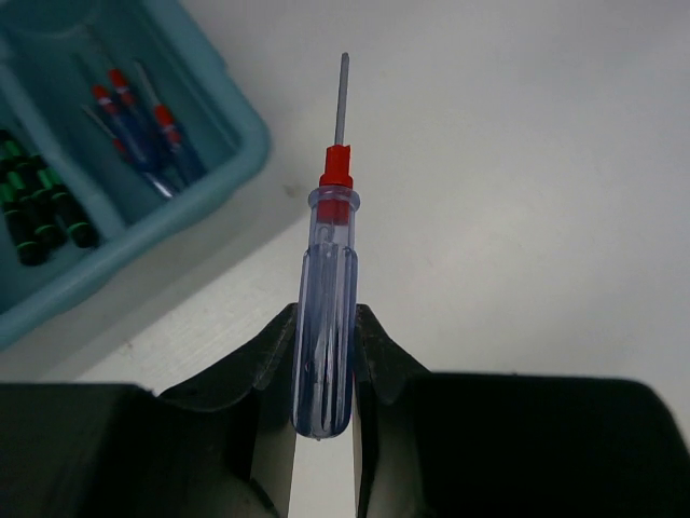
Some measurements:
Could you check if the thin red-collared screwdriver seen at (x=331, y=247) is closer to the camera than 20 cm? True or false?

true

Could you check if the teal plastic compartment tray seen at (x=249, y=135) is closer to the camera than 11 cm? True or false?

false

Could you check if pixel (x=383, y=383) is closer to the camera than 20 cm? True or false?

true

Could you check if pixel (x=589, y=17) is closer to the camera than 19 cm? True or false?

false

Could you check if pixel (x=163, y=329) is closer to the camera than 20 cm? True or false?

false

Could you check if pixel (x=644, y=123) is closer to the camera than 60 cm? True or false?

true

